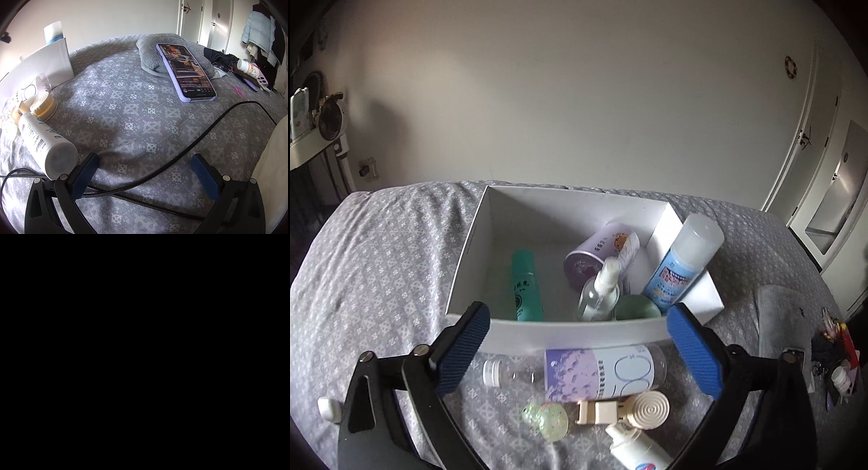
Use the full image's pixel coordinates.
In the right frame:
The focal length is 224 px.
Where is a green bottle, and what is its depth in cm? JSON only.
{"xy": [524, 285], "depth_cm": 29.8}
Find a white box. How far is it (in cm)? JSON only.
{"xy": [469, 249], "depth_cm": 23.8}
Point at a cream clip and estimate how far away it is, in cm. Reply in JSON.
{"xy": [600, 412], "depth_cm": 18.3}
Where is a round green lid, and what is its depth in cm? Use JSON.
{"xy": [636, 307], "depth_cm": 27.9}
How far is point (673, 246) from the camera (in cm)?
24.6
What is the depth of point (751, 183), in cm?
122.5
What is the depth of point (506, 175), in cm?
108.1
